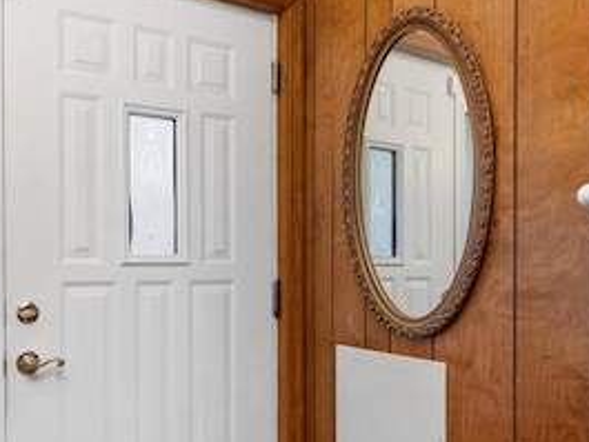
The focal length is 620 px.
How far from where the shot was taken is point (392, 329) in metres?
1.83

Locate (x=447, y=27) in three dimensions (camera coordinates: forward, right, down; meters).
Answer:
(1.75, 0.38, -0.49)

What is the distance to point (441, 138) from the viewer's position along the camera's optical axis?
69.8 inches

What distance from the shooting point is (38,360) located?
65.5 inches

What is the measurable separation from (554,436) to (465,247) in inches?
19.2

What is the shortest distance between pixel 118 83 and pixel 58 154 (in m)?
0.30

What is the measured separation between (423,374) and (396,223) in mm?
440

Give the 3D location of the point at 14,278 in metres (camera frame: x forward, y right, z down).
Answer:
(1.65, -0.79, 0.16)

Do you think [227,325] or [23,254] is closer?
[23,254]

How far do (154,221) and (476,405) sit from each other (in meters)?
1.07

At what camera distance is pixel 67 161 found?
69.6 inches

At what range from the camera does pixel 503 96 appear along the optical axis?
1618 mm

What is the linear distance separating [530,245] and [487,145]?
0.27 m

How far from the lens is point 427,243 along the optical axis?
178cm

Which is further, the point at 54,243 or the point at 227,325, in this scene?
the point at 227,325

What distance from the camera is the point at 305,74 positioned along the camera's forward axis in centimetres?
226

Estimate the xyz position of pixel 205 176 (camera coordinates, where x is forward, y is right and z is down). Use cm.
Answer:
(203, -30, -14)

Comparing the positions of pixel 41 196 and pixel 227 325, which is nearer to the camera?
pixel 41 196

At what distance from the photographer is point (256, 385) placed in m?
2.09

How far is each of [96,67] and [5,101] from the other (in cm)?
30

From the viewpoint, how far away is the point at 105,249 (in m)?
1.82
